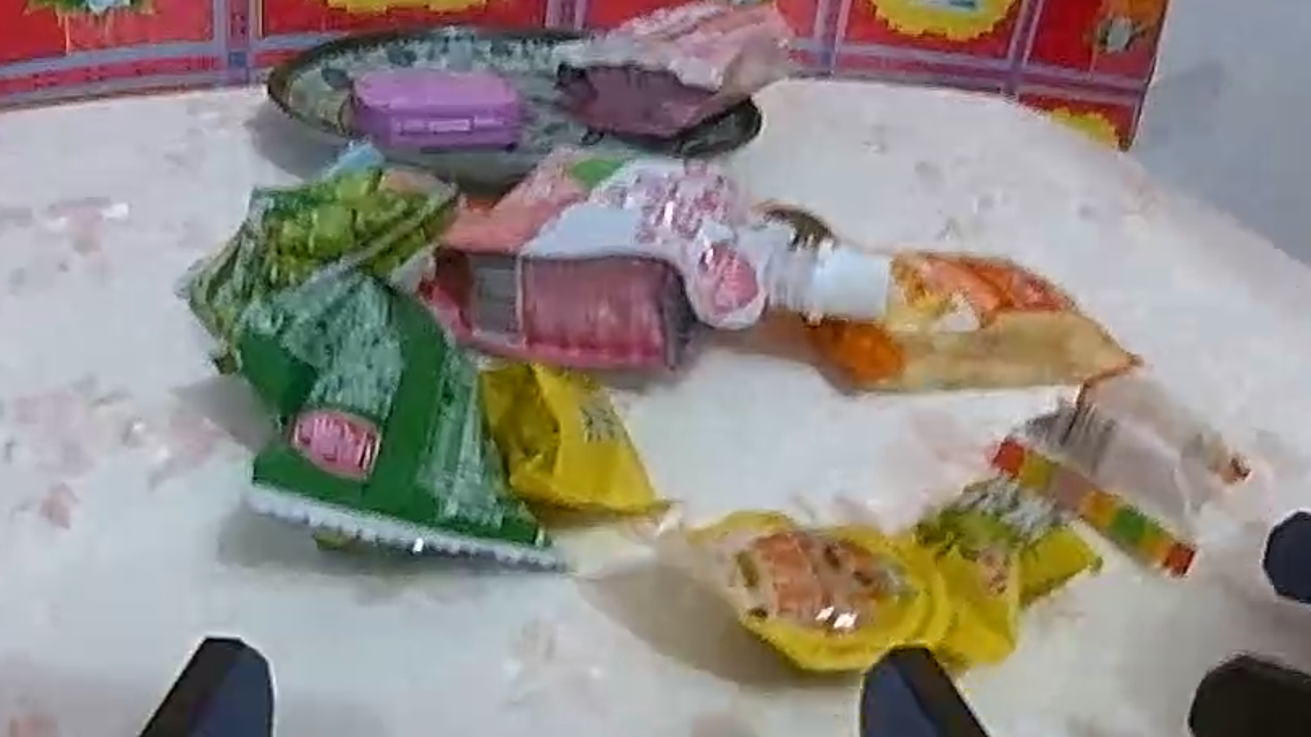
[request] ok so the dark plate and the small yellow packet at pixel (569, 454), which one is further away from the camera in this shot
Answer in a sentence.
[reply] The farther one is the dark plate.
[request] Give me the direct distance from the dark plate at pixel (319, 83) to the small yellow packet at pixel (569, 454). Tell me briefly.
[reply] Around 0.238 meters, point to point.
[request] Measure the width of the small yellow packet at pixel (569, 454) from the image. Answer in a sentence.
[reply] That'd be about 0.024 meters.
